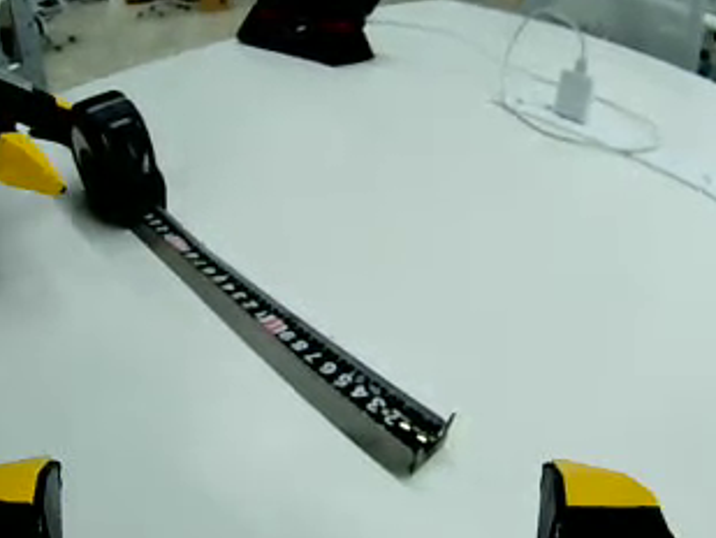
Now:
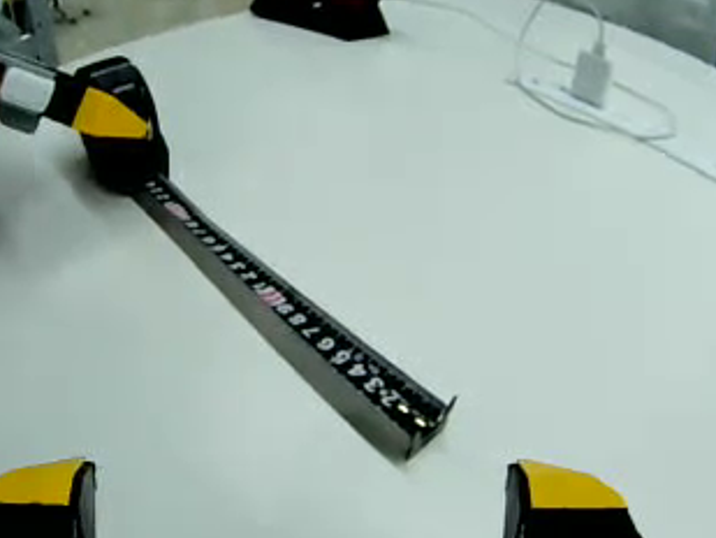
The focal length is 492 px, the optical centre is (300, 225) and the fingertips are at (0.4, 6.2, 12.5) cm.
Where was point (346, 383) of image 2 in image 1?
[349, 404]
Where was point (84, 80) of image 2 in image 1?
[80, 114]
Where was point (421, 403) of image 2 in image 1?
[421, 420]
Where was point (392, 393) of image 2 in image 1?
[394, 411]
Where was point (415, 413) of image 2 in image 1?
[417, 430]
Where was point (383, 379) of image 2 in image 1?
[384, 399]
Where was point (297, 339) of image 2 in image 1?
[300, 364]
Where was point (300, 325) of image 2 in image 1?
[302, 351]
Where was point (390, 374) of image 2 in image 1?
[391, 394]
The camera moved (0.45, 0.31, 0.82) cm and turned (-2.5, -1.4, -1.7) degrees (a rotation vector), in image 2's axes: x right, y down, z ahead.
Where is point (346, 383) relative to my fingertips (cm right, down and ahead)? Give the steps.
Match in image 1: (349, 404)
Lens distortion: small
Corrected for the turn = (349, 404) rotated by (2.5, 1.4, 1.7) degrees = (355, 382)
Shift in x = 355 - 346 = 9 px, too small to triangulate
Depth ≈ 19.4 cm
Right of the camera ≈ 1.9 cm
Down from the camera ≈ 6.5 cm
Offset = (right, down, depth) - fingertips = (1.9, 6.5, 19.4) - (0.4, 6.2, 12.5) = (1.5, 0.3, 6.9) cm
Is that point where the fingertips would close? no
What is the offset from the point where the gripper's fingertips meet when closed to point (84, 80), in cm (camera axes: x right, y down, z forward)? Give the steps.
Match in image 1: (80, 114)
Lens distortion: too large to triangulate
Depth ≈ 28.1 cm
Right of the camera ≈ -13.7 cm
Down from the camera ≈ -9.2 cm
Offset = (right, down, depth) - fingertips = (-13.7, -9.2, 28.1) - (0.4, 6.2, 12.5) = (-14.1, -15.4, 15.6) cm
Is that point where the fingertips would close? no
